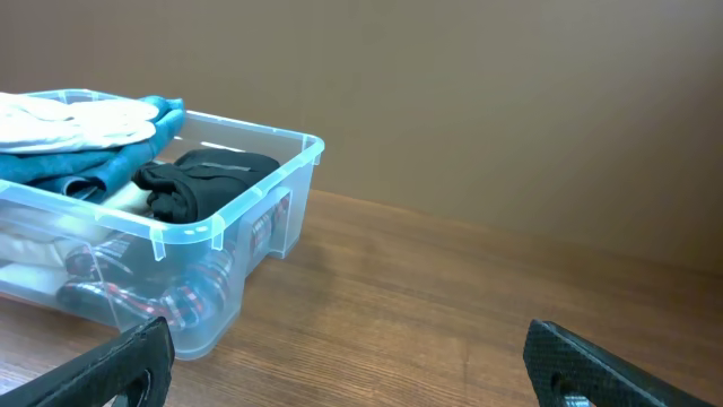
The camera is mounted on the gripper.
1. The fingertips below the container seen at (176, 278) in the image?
Yes.
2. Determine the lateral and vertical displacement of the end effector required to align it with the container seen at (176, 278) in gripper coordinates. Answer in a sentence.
Go 13.3 cm to the left and 8.9 cm down.
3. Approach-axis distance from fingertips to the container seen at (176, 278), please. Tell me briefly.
Roughly 14.5 cm.
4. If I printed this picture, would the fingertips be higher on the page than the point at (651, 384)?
Yes.
